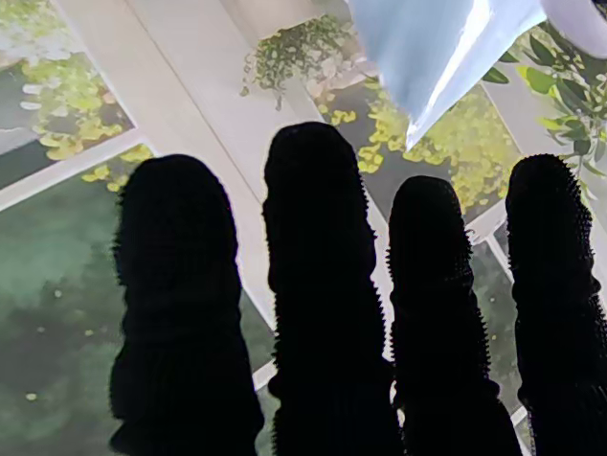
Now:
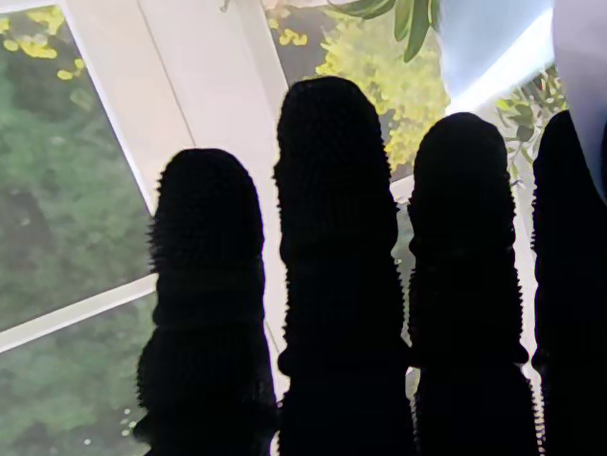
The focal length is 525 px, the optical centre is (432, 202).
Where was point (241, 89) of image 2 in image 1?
hidden
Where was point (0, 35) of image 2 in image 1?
[103, 181]
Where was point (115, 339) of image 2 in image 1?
hidden
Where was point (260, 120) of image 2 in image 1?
hidden
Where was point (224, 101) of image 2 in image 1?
hidden
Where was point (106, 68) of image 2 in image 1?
hidden
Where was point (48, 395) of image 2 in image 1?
out of view
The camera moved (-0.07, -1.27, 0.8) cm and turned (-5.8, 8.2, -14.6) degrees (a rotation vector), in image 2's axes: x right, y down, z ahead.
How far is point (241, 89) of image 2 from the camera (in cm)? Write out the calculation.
Match in image 1: hidden, so can't triangulate
Estimated depth ~ 42.7 cm
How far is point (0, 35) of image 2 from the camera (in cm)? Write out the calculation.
Match in image 1: (103, 181)
Lens distortion: too large to triangulate
Estimated depth ~ 33.4 cm
